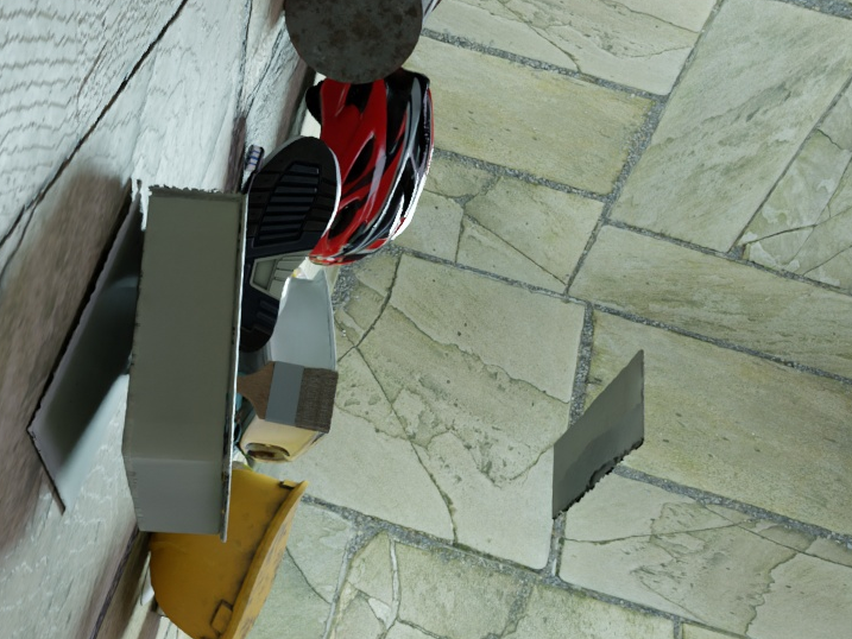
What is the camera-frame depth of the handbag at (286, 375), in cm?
122.2
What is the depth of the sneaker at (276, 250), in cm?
108.3
